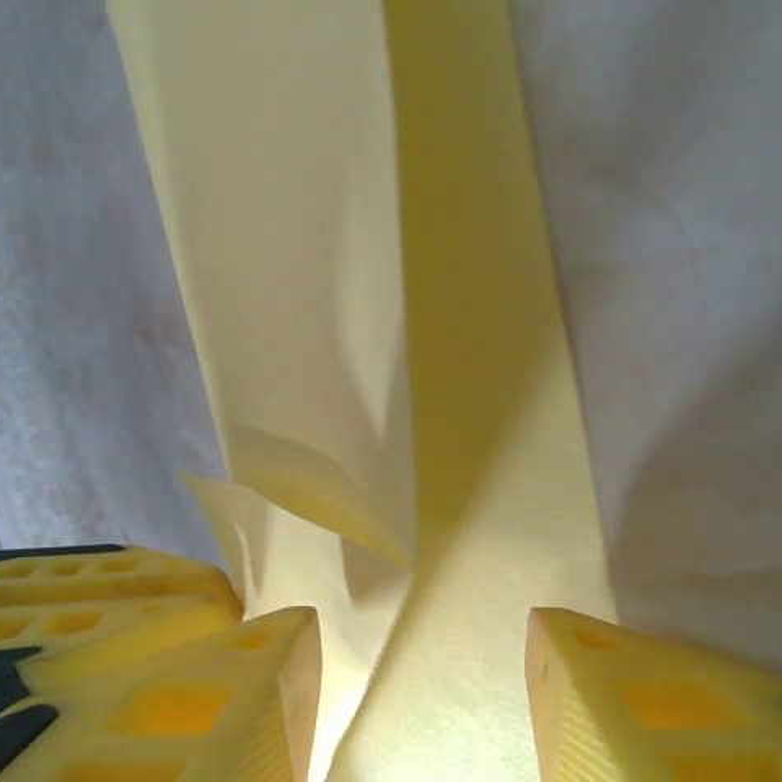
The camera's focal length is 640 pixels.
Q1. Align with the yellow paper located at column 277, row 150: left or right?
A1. Left, no doubt.

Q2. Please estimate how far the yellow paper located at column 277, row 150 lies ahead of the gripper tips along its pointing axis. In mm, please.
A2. 51 millimeters.

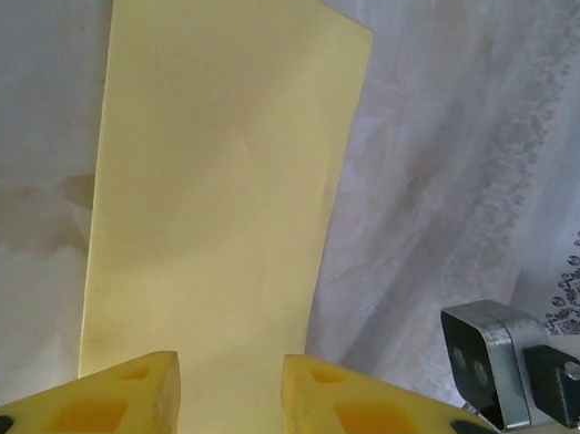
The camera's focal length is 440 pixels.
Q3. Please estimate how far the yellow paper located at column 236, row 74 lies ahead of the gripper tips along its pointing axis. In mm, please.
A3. 45 millimeters.

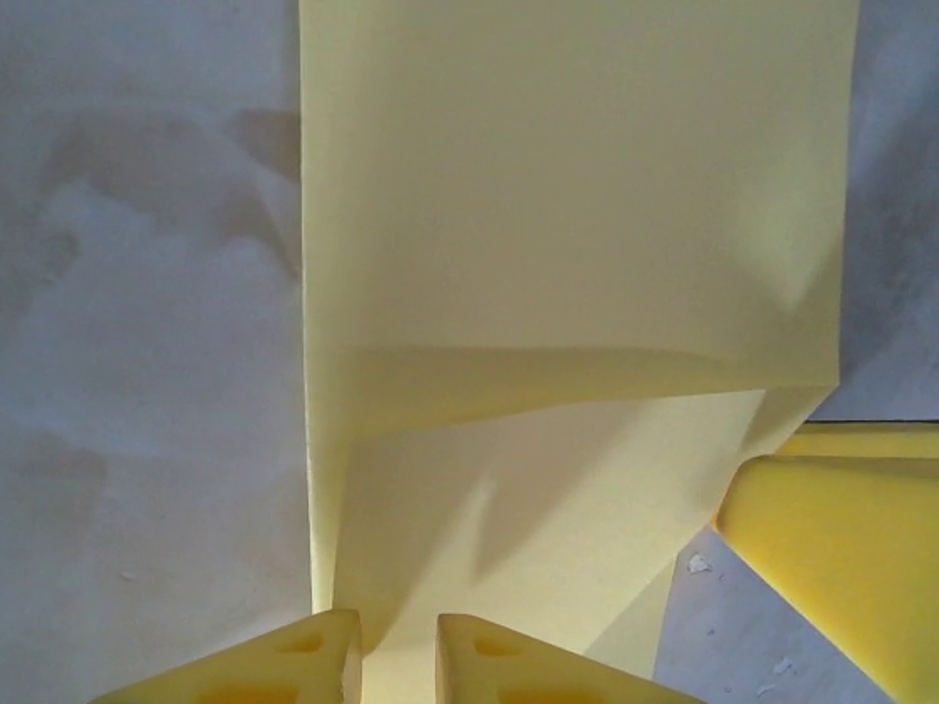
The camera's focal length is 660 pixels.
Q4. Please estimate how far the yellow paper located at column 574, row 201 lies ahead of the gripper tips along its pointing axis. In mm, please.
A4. 40 millimeters.

